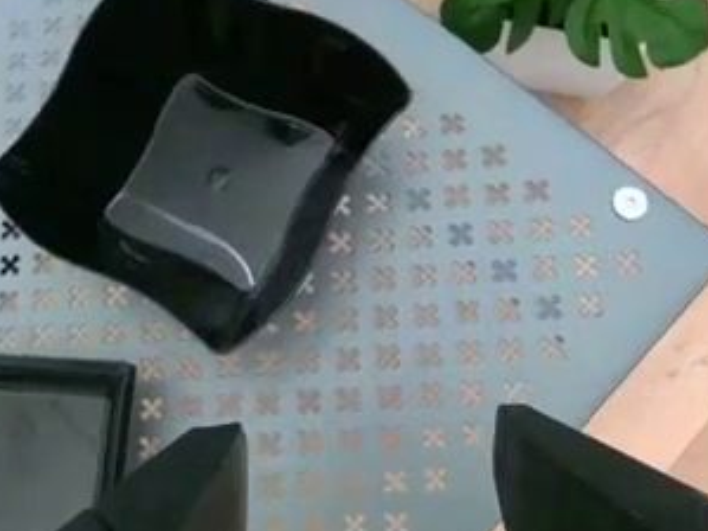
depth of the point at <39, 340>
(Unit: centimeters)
22.2 centimetres
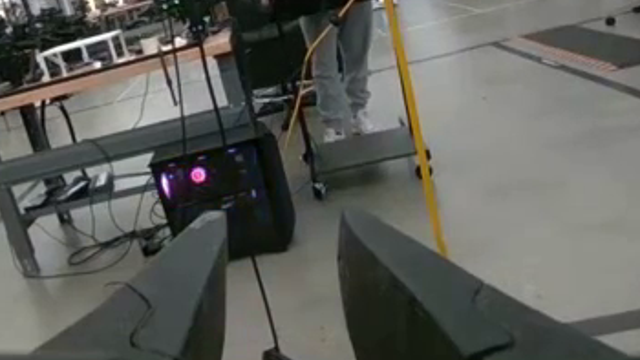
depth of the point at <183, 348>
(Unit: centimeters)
6.0 centimetres
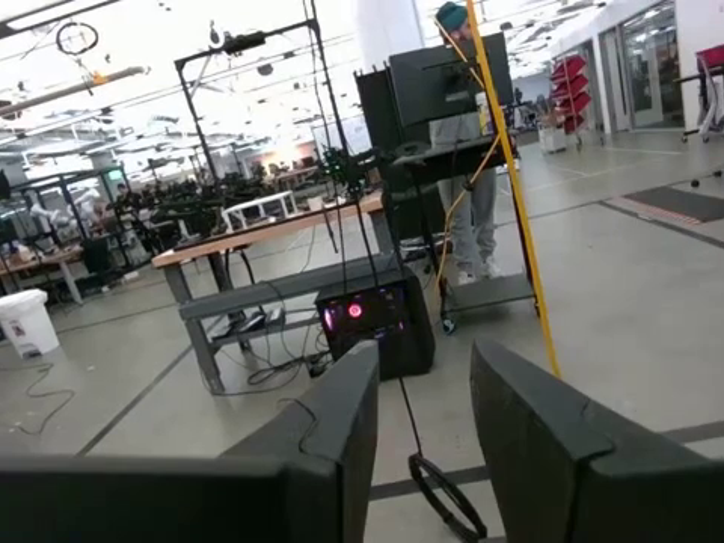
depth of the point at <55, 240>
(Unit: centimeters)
568.3 centimetres
